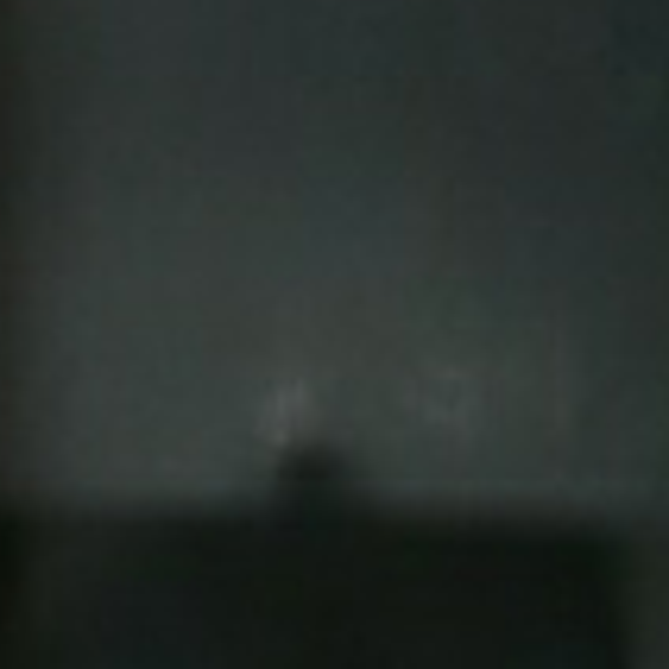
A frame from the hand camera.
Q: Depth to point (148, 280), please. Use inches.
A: 5.3 inches
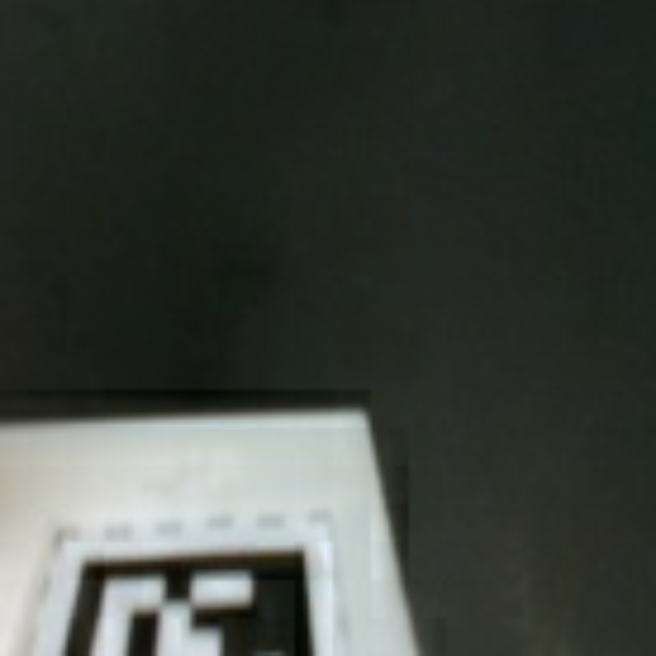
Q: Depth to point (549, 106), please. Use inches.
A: 5.2 inches
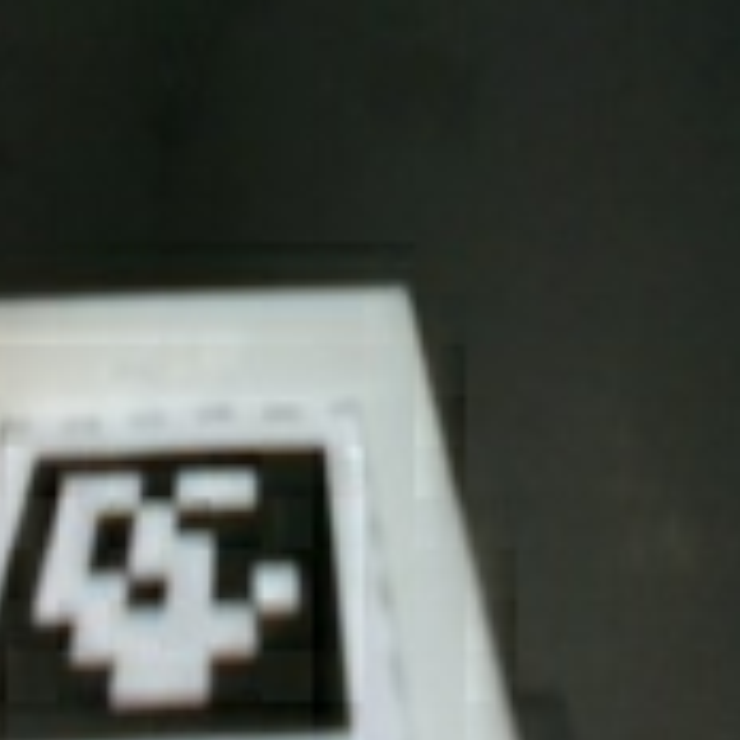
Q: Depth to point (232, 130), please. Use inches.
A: 5.0 inches
